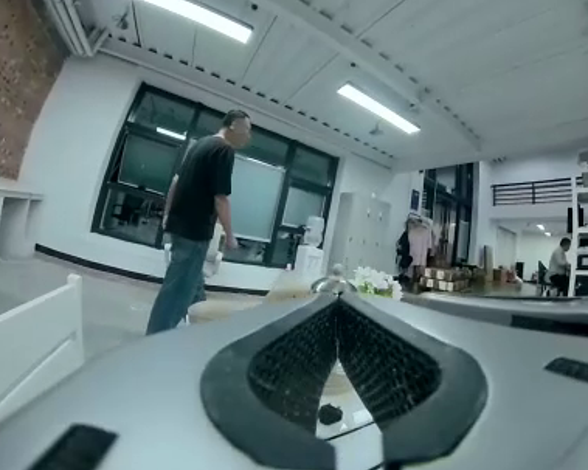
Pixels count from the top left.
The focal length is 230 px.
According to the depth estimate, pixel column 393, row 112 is 2.2 metres from the camera.
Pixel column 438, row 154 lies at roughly 3.5 metres from the camera.
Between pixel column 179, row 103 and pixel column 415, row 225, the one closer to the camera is pixel column 179, row 103.
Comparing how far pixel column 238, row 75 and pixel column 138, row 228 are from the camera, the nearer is pixel column 238, row 75.
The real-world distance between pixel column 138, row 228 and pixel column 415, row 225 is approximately 4.9 metres.
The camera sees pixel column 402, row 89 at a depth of 1.9 metres.
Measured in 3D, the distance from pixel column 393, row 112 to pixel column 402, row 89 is 0.3 metres.
